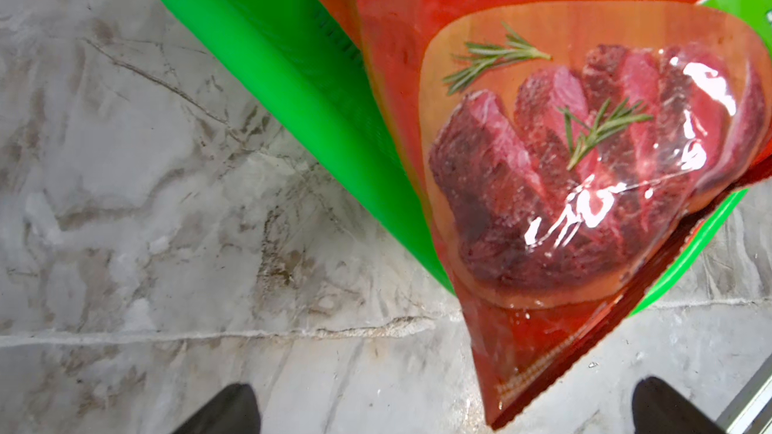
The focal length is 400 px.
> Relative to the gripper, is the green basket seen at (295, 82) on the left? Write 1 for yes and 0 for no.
1
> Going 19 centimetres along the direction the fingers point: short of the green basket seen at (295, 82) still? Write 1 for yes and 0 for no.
0
